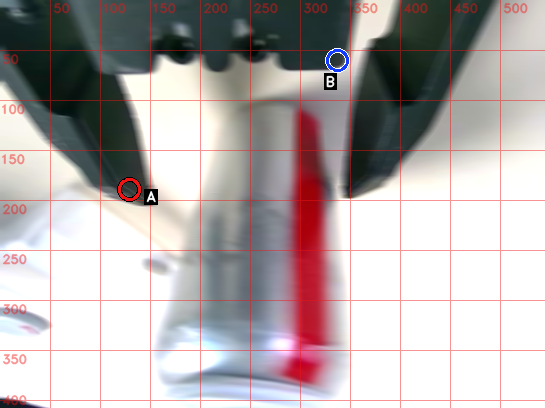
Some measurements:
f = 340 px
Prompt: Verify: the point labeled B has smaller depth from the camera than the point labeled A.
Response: Yes

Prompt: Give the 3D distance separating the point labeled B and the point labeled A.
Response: 7.3 cm

